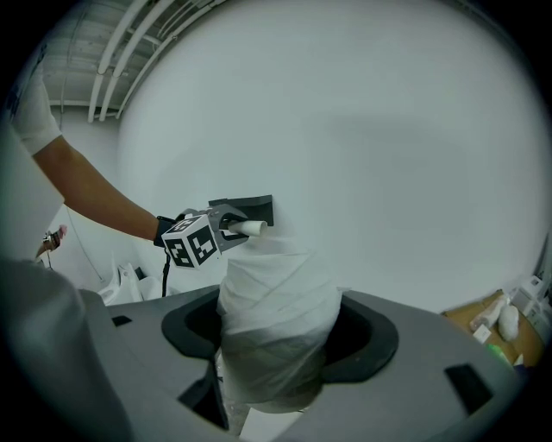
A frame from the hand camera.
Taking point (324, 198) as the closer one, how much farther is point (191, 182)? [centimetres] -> Roughly 14.8 cm.
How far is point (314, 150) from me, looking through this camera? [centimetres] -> Roughly 30.6 cm.
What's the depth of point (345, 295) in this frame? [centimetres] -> Roughly 7.6 cm.
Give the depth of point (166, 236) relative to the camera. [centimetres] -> Roughly 18.0 cm.
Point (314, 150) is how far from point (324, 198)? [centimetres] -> Roughly 12.9 cm.
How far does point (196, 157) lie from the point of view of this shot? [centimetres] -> Roughly 43.9 cm.
